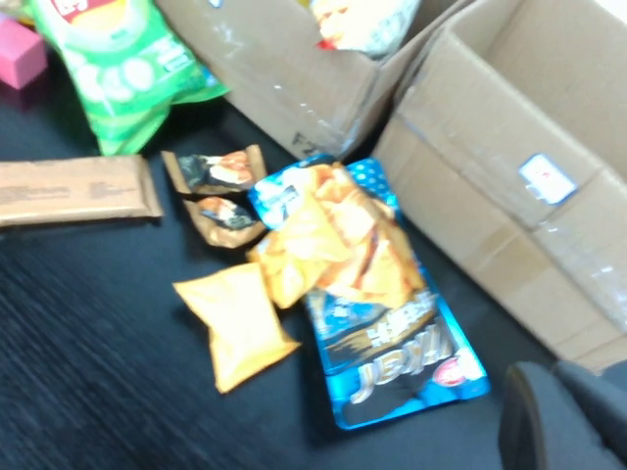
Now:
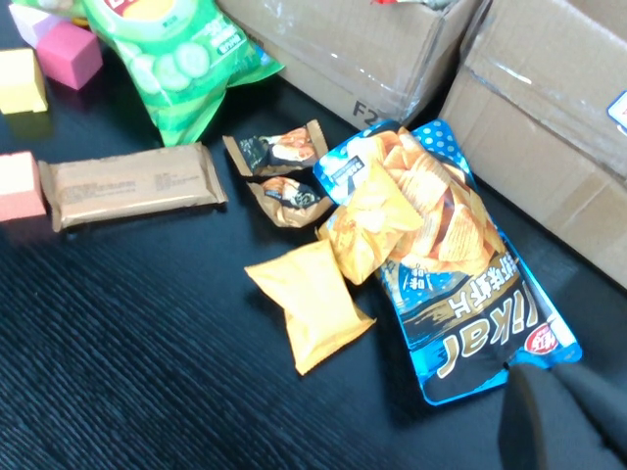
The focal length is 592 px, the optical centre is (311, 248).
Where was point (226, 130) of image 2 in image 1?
[167, 144]
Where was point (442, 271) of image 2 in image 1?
[364, 302]
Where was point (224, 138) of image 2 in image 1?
[164, 153]
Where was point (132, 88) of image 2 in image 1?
[74, 95]
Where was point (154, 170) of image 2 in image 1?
[90, 178]
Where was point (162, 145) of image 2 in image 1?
[100, 153]
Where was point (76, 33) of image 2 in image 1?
[22, 34]
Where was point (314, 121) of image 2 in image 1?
[255, 146]
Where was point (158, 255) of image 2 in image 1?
[86, 264]
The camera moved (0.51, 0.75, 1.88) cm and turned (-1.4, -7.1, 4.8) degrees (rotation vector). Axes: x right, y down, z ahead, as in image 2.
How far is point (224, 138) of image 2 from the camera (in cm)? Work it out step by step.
Match in image 1: (164, 153)
Lens distortion: small
Corrected for the turn = (164, 153) rotated by (1.4, 7.1, -4.8) degrees = (232, 150)
Parallax in y = 150 - 138 = 12 px
Pixels from centre = 150 - 248 = -98 px
Depth = (focal length * move down - pixels from centre * move ahead) / parallax = (592 * 0.75 - (-98) * 1.88) / 12 = (444 - (-184.24)) / 12 = 628.24 / 12 = 52.4 cm
